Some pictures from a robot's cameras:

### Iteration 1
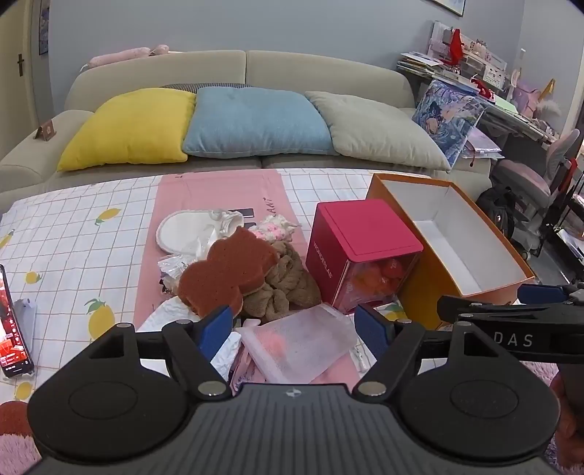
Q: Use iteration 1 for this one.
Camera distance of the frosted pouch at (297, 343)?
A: roughly 30.1 cm

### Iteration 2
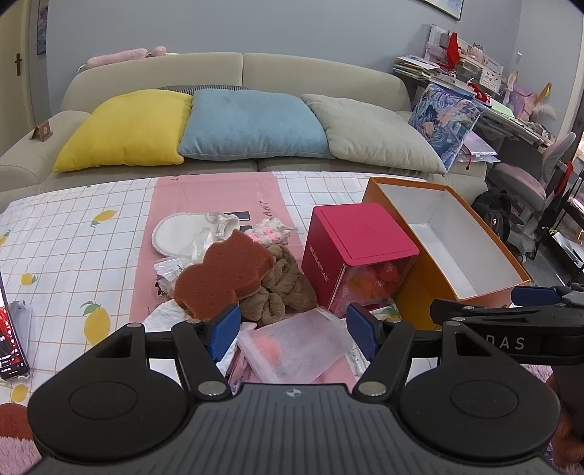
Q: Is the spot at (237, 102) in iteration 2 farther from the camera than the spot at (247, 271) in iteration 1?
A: yes
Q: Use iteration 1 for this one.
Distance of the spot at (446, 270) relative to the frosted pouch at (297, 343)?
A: roughly 20.5 cm
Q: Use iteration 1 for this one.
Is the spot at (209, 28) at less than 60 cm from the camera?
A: no
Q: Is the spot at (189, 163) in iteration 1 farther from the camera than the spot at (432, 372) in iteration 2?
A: yes
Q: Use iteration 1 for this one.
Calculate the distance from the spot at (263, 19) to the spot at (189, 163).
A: roughly 105.8 cm
